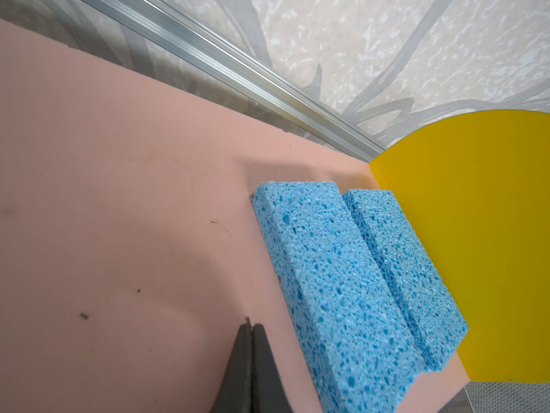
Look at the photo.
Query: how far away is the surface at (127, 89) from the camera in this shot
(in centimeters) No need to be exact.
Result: approx. 12 cm
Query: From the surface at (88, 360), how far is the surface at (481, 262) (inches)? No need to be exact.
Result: approx. 10 in
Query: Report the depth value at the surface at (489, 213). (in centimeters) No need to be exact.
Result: approx. 20 cm
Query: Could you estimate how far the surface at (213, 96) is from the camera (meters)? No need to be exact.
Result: approx. 0.31 m
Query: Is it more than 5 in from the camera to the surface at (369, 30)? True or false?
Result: true
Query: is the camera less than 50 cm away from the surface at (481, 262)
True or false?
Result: true
